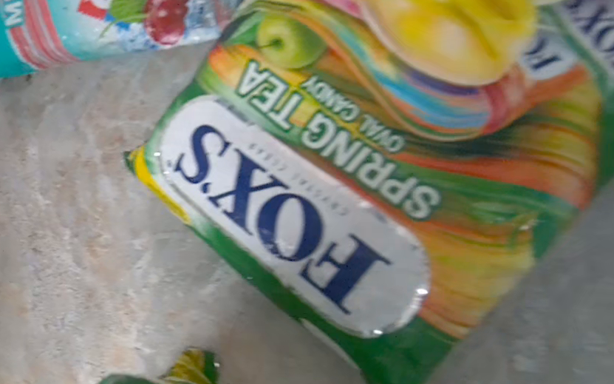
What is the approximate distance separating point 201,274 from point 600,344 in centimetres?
12.5

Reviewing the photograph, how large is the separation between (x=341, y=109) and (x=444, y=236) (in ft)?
0.158

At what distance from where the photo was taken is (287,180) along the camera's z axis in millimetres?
172

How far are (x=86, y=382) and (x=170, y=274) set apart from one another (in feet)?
0.199

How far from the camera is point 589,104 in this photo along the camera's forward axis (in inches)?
6.77

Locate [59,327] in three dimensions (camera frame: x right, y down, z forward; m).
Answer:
(-0.112, 0.058, 0.207)

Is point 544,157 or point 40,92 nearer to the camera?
point 544,157

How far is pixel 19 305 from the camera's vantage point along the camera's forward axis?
0.213 meters

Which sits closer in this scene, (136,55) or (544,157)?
(544,157)

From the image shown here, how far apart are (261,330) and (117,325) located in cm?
6.4

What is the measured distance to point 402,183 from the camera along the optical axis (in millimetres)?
173

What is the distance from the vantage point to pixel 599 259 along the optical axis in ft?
0.615

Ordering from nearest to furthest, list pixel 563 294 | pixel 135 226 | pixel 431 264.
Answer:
pixel 431 264 < pixel 563 294 < pixel 135 226

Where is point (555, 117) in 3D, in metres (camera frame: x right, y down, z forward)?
(0.061, -0.017, 0.172)

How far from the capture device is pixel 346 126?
0.589 ft

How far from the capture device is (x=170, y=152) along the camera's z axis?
0.181m

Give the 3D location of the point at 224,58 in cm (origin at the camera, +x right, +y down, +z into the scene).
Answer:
(-3.0, -4.3, 18.5)

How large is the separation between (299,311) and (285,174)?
0.042 meters

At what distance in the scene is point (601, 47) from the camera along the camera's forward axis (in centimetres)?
17.4

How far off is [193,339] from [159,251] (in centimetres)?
3.9

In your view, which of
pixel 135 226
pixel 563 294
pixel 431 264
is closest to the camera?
pixel 431 264

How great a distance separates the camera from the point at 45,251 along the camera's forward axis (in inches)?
8.58

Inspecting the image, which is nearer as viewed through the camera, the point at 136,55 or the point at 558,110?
the point at 558,110
